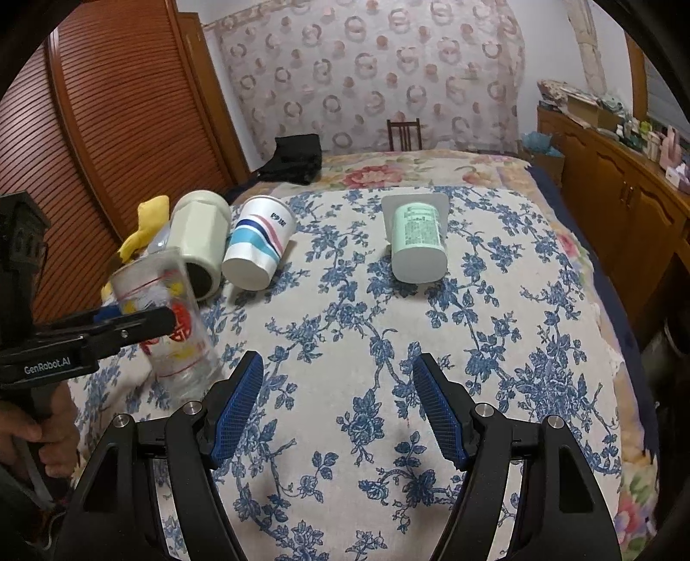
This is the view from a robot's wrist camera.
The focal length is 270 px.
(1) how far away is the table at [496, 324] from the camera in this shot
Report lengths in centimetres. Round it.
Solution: That's 18 centimetres.
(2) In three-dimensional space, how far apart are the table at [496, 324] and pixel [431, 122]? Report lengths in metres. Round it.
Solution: They're about 1.97 metres apart.
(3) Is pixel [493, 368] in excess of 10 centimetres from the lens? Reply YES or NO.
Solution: YES.
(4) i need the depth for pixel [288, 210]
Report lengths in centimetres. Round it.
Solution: The depth is 28 centimetres.
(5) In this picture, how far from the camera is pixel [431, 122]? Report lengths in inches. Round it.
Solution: 63 inches from the camera.
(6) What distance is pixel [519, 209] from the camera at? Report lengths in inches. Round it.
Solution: I'd estimate 11 inches.
